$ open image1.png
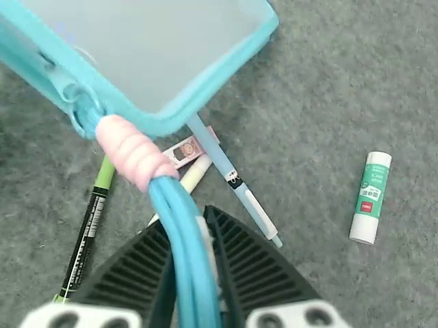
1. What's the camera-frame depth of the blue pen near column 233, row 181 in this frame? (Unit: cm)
25 centimeters
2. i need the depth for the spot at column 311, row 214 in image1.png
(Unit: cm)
26 centimeters
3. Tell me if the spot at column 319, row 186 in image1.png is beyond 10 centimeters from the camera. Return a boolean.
true
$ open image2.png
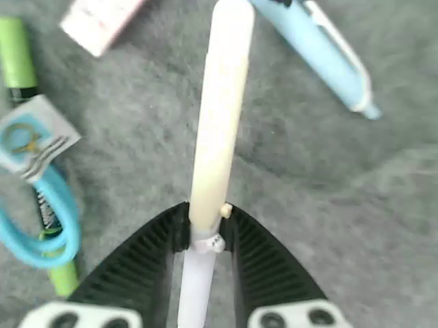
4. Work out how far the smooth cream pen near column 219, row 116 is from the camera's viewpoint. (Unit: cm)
11 centimeters
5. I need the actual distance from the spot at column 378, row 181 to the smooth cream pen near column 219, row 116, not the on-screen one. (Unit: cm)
9 centimeters
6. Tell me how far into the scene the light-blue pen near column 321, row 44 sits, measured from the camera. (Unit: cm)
12 centimeters
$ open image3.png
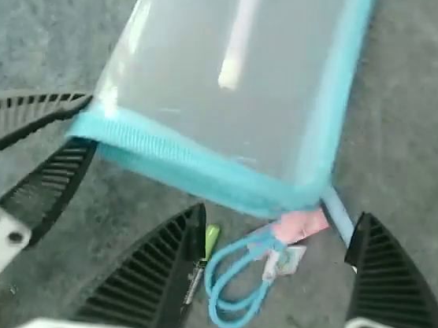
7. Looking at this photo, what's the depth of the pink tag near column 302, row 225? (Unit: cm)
26 centimeters
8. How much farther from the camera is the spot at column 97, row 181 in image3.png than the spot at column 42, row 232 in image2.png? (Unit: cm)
10 centimeters
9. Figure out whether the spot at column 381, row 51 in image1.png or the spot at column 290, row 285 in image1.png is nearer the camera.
the spot at column 290, row 285 in image1.png
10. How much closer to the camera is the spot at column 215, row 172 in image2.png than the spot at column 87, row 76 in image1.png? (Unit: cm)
2 centimeters
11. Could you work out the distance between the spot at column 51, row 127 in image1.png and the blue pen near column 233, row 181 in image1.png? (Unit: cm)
14 centimeters
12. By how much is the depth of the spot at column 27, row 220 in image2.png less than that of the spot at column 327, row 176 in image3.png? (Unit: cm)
3 centimeters
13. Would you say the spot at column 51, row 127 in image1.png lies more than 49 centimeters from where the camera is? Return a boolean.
false
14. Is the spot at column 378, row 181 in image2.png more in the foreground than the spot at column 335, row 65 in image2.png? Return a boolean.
false
